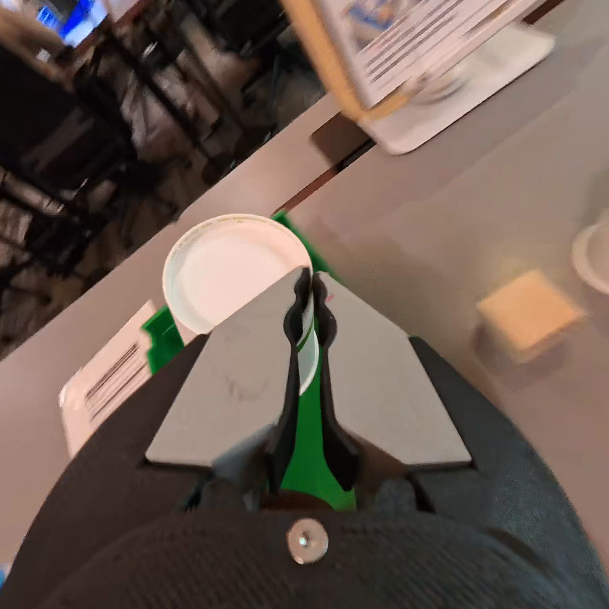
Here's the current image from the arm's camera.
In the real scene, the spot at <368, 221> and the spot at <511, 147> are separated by 7.1 inches, point to point.
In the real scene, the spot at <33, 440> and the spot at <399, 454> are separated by 27.8 inches, point to point.
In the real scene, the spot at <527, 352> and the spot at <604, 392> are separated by 2.8 inches, point to point.
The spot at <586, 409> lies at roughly 10.5 inches from the camera.
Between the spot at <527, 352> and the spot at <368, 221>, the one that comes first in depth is the spot at <527, 352>.
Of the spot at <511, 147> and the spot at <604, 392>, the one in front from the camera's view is the spot at <604, 392>.
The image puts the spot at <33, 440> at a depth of 22.3 inches.
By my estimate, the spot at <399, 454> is 2.6 inches from the camera.
